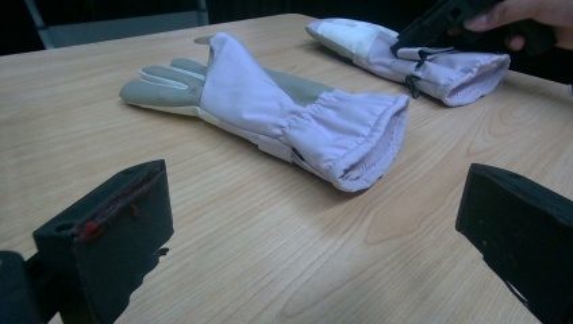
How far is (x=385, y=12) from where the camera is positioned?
548mm

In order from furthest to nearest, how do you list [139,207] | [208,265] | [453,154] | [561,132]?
[561,132]
[453,154]
[208,265]
[139,207]

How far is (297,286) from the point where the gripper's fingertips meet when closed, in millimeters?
55

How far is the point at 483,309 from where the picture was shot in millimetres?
130

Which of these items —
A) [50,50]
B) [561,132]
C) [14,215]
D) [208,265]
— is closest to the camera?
[208,265]

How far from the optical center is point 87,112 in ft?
0.852

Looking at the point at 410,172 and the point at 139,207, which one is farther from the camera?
the point at 410,172

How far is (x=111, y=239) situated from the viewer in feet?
0.211

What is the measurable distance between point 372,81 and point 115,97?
0.272m

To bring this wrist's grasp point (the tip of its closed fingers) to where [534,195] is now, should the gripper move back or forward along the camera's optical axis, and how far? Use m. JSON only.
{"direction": "back", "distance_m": 0.047}

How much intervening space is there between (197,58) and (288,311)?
34.6cm

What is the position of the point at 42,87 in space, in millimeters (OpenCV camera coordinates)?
(-251, -78, 299)

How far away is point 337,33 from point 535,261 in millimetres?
368

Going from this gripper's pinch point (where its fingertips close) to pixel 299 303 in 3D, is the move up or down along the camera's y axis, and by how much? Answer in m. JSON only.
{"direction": "down", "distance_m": 0.055}

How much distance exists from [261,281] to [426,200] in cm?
11.4

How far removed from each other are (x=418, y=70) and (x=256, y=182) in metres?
0.224

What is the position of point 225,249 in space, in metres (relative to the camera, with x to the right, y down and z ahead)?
(-0.032, 0.045, 0.151)

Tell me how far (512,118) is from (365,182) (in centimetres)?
19.5

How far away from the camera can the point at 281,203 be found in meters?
0.179

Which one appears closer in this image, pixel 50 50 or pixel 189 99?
pixel 189 99

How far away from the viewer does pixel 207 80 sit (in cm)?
23.3

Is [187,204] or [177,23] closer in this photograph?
[187,204]

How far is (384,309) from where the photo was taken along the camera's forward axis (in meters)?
0.128

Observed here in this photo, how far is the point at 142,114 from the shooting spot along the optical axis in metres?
0.262

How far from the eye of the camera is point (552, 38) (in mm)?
284

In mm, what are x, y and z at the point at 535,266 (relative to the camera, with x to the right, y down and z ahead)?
(55, 23, 64)

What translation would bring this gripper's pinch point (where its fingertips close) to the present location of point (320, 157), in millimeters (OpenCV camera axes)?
(10, -10, 54)
